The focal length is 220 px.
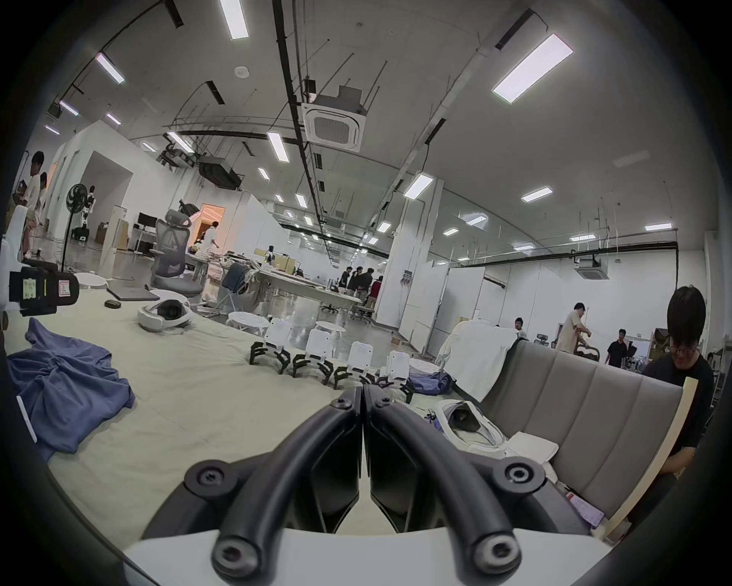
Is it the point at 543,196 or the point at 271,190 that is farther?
the point at 271,190

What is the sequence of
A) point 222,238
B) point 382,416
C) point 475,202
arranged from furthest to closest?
point 475,202, point 222,238, point 382,416

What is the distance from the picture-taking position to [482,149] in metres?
4.098

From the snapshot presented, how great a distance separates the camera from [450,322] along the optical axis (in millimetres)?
3671

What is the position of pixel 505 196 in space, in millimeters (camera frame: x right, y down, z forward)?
(4449, -3097, 5574)

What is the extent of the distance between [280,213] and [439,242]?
6.205 m

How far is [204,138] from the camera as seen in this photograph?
464.3 centimetres

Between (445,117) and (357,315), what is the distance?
5.972 metres

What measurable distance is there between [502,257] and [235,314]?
910.8 cm

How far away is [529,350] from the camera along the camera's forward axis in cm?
63.3

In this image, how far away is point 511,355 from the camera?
69.5cm

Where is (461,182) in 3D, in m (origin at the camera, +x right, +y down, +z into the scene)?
(3.026, -3.531, 5.934)

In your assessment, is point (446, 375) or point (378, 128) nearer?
point (446, 375)

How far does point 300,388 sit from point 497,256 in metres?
8.726

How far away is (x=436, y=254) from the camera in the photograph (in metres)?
7.751

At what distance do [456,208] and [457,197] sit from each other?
41.7 cm

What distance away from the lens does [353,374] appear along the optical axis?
79.4 cm

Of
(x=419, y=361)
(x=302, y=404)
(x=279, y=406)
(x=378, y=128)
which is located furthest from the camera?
(x=378, y=128)

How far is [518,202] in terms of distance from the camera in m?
5.482

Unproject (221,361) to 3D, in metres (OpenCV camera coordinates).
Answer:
(-0.512, 0.239, 0.629)

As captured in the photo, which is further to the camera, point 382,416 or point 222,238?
point 222,238

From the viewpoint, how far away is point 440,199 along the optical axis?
6740mm

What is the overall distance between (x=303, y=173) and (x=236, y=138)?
2738mm
